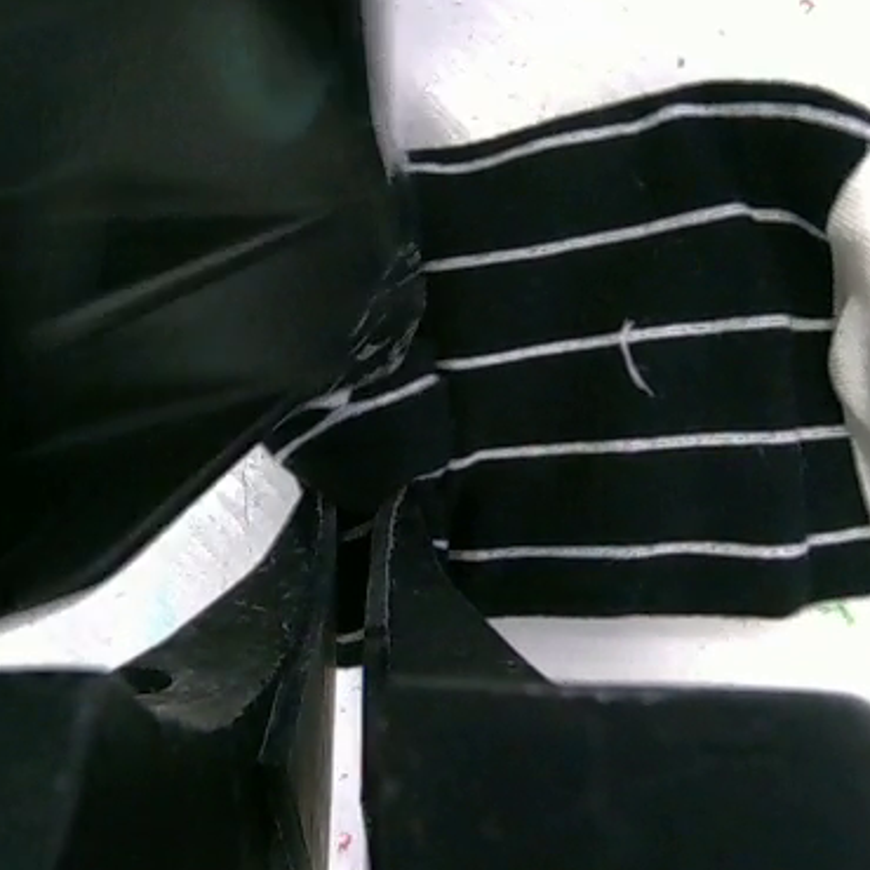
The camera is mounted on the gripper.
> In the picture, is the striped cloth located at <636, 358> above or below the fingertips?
above
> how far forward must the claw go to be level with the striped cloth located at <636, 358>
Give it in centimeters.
1.8 cm
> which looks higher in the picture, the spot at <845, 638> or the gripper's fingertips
the gripper's fingertips
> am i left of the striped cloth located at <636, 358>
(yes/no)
yes
